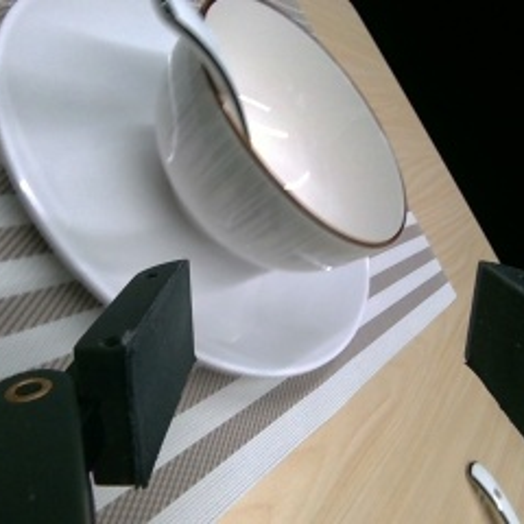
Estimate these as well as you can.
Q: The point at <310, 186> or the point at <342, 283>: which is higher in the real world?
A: point at <310, 186>
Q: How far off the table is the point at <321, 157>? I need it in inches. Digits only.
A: 1.8
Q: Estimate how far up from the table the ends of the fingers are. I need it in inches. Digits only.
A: 3.5
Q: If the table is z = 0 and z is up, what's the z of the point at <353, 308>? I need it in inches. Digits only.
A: 0.8
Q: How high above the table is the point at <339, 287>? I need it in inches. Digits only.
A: 0.6
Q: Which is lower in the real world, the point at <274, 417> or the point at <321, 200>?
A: point at <274, 417>
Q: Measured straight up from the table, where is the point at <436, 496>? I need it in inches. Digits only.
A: 0.0
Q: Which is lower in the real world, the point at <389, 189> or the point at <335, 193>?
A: point at <335, 193>
